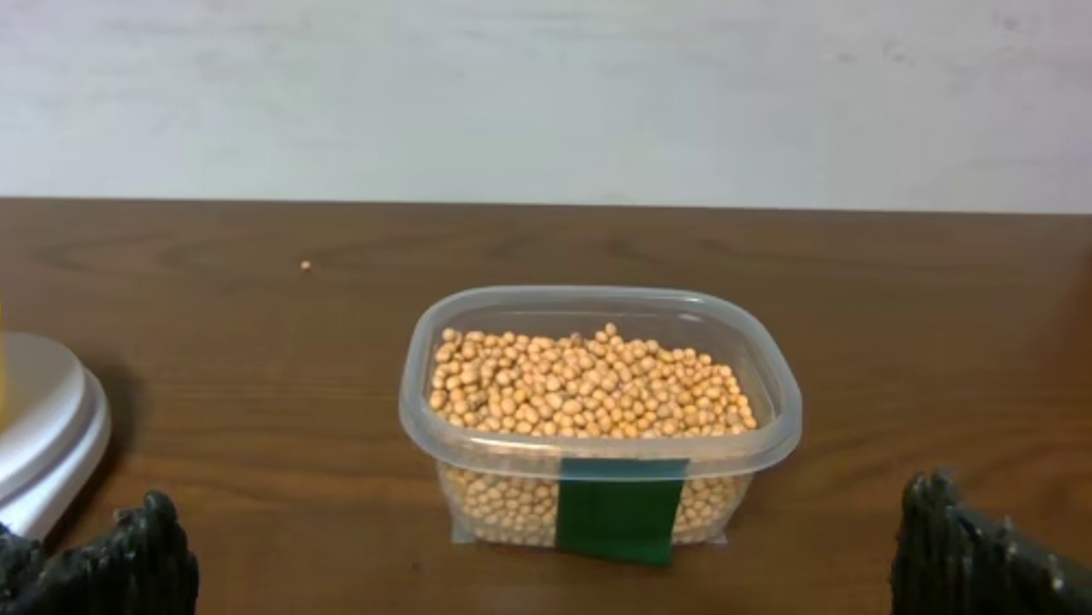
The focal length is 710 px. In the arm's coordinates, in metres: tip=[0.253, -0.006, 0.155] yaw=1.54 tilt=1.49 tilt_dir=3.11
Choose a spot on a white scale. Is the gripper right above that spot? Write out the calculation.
White scale: pixel (25, 450)
Going straight down, the gripper lands: below the image
Gap right in the image: about -0.206 m
Gap up in the image: about 0.155 m
Image right, in the arm's axes = (cos(yaw), sin(yaw)) = (cos(1.54), sin(1.54)) = (0.031, 1.000)
Image up, in the arm's axes = (-sin(yaw), cos(yaw)) = (-1.000, 0.031)
Move = gap right * image right + gap up * image up = -0.206 * (0.031, 1.000) + 0.155 * (-1.000, 0.031) = (-0.161, -0.201) m
Goal = tip + move = (0.253, -0.006) + (-0.161, -0.201) = (0.092, -0.207) m
Distance to move = sqrt((-0.161)^2 + (-0.201)^2) = 0.258 m
Lined up (within 0.02 m)? 0.258 >= 0.02, so no
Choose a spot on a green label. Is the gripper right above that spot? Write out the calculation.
Green label: pixel (620, 509)
Going straight down, the gripper lands: below the image
Gap right in the image: about 0.036 m
Gap up in the image: about 0.134 m
Image right, in the arm's axes = (cos(yaw), sin(yaw)) = (cos(1.54), sin(1.54)) = (0.031, 1.000)
Image up, in the arm's axes = (-sin(yaw), cos(yaw)) = (-1.000, 0.031)
Move = gap right * image right + gap up * image up = 0.036 * (0.031, 1.000) + 0.134 * (-1.000, 0.031) = (-0.133, 0.040) m
Goal = tip + move = (0.253, -0.006) + (-0.133, 0.040) = (0.120, 0.034) m
Distance to move = sqrt((-0.133)^2 + 0.040^2) = 0.139 m
Lined up (within 0.02 m)? 0.139 >= 0.02, so no
